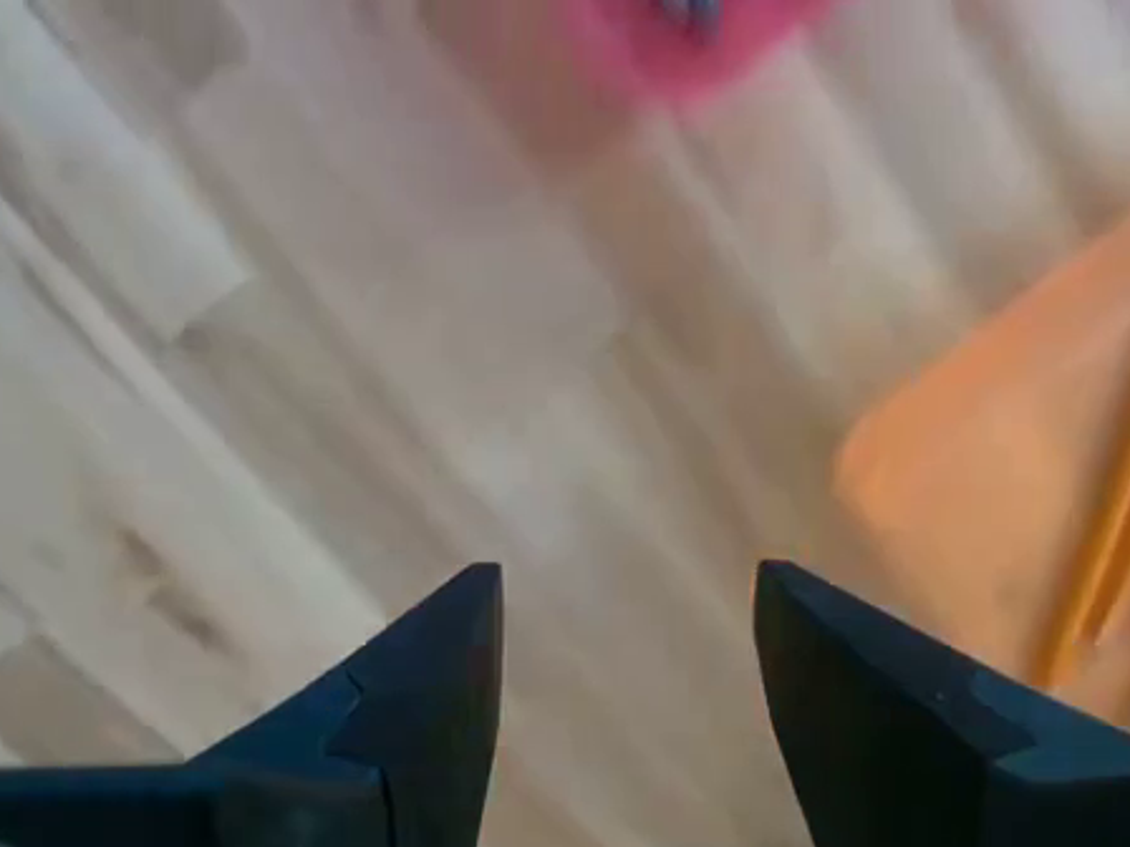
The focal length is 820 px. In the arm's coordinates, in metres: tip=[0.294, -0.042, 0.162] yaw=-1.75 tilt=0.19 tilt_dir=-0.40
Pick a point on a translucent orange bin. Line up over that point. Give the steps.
Translucent orange bin: pixel (952, 455)
Spot straight below the gripper: (574, 423)
Error right in the picture ≈ 0.134 m
Error up in the picture ≈ -0.012 m
Picture right, in the arm's axes = (cos(yaw), sin(yaw)) = (cos(-1.75), sin(-1.75)) = (-0.178, -0.984)
Picture up, in the arm's axes = (-sin(yaw), cos(yaw)) = (0.984, -0.178)
Move = error right × picture right + error up × picture up = 0.134 × (-0.178, -0.984) + (-0.012) × (0.984, -0.178) = (-0.036, -0.130) m
Goal = tip + move = (0.294, -0.042) + (-0.036, -0.130) = (0.258, -0.172) m
Distance to move = √((-0.036)² + (-0.130)²) = 0.135 m
Lined up already (within 0.02 m)? 0.135 ≥ 0.02, so no
